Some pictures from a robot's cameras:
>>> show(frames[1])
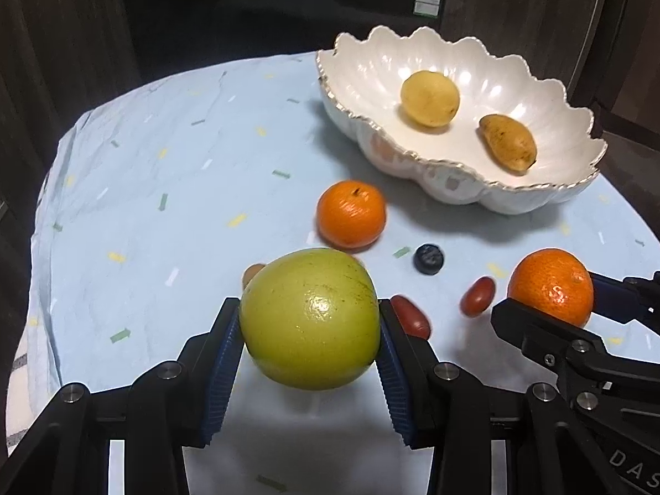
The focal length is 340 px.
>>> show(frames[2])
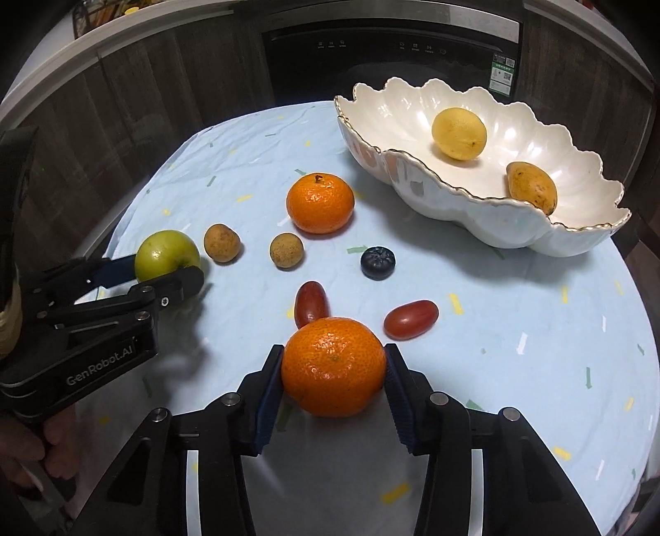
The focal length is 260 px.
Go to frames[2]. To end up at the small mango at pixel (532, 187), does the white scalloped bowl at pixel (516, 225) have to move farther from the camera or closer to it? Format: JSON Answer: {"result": "farther"}
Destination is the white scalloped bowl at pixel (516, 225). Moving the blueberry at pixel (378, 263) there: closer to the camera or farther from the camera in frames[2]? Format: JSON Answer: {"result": "closer"}
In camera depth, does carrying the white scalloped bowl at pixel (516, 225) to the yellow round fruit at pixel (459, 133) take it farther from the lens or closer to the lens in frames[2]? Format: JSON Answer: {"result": "farther"}
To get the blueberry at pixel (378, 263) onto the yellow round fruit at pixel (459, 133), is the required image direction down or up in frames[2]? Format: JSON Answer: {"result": "up"}
